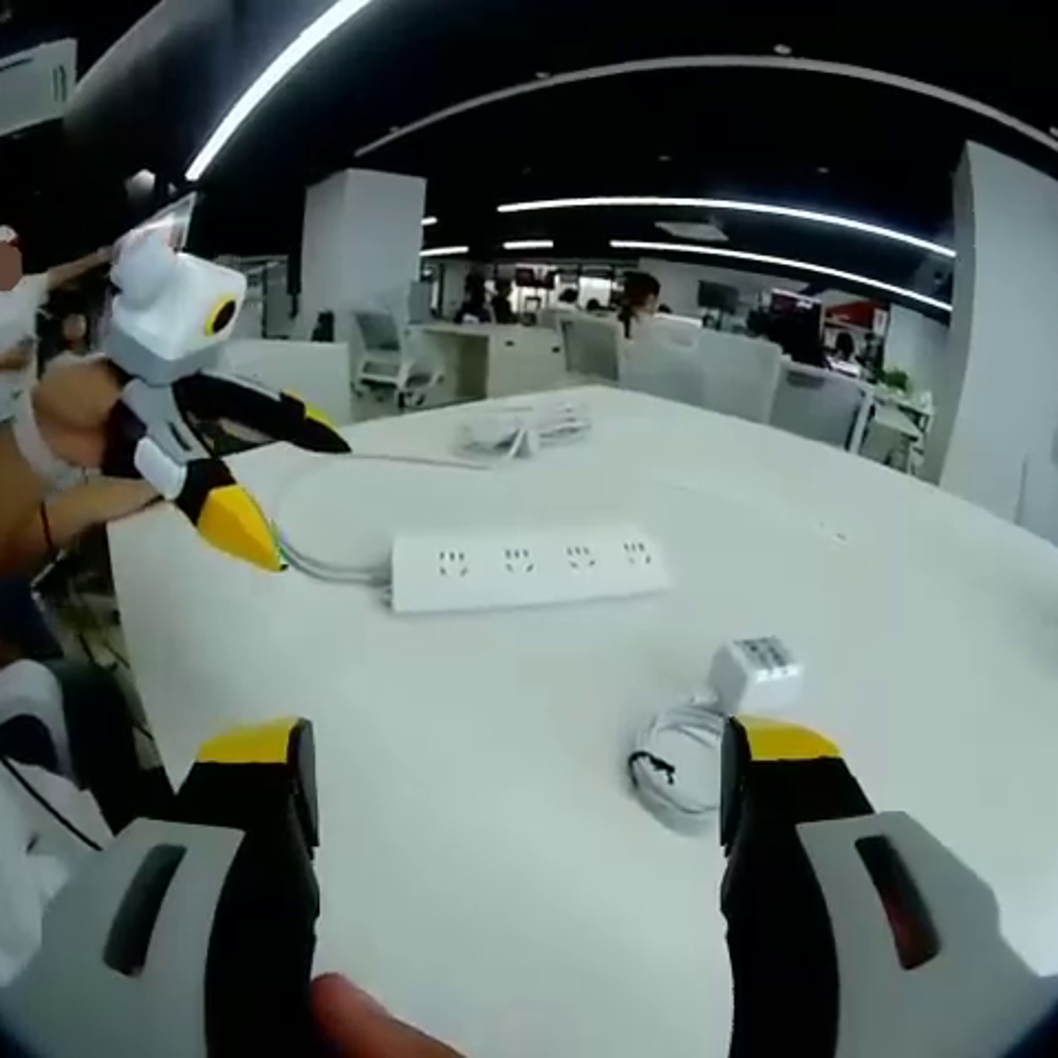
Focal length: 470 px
Prompt: longest dimension the power strip at x=523, y=565
(Unit: meters)
Response: 0.198 meters

Prompt: Depth comparison between the power strip at x=523, y=565 and the charger at x=761, y=668: which is farther?
Response: the power strip

Prompt: Work out how far the power strip at x=523, y=565 is from the charger at x=761, y=668. (Unit: meters)
Response: 0.172 meters

